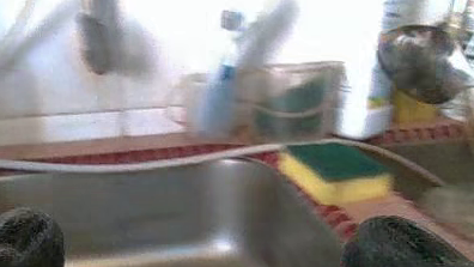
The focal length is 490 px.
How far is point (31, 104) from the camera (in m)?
0.619
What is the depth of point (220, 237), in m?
0.622
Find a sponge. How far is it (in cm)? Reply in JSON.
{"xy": [329, 162], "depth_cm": 47.6}
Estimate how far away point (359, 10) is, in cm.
55.3
